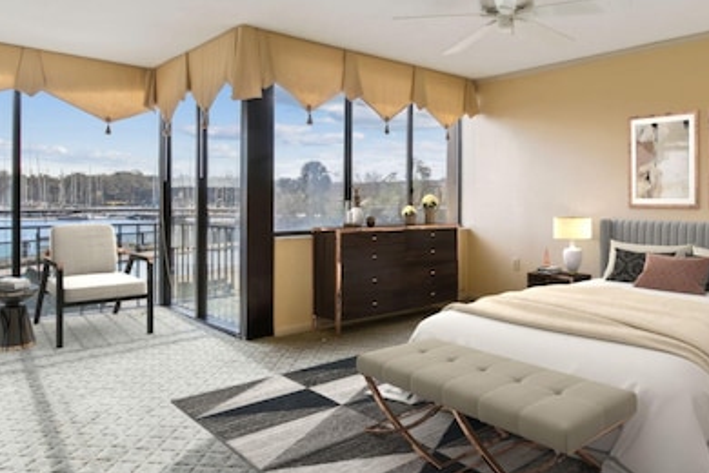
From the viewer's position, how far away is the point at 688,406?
2333 mm

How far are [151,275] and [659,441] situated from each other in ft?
14.4

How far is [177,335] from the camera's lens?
5.38 metres

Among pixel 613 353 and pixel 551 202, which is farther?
pixel 551 202

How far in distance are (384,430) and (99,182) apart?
15.6 feet

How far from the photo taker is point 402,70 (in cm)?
585

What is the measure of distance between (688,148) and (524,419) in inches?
143

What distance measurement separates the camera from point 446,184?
685 cm

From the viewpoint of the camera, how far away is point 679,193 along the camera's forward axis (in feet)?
15.5

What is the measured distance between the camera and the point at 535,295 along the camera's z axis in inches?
150

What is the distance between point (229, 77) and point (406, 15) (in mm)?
1555

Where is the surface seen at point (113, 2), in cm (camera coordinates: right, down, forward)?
(-173, -171, 428)

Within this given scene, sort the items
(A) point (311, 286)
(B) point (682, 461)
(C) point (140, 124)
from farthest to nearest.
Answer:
1. (C) point (140, 124)
2. (A) point (311, 286)
3. (B) point (682, 461)

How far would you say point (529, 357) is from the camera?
114 inches

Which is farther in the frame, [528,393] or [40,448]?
[40,448]

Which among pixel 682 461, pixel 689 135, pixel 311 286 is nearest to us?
pixel 682 461

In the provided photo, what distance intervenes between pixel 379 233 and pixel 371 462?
2.91 metres

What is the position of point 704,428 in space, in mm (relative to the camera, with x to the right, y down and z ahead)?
(1528, 836, 2383)

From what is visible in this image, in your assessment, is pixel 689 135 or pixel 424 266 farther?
pixel 424 266

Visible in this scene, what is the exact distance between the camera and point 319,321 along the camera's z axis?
558cm

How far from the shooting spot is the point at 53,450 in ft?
10.2

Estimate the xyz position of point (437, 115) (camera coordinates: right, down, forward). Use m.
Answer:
(0.94, -1.35, 6.22)

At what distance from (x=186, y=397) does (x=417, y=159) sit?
150 inches
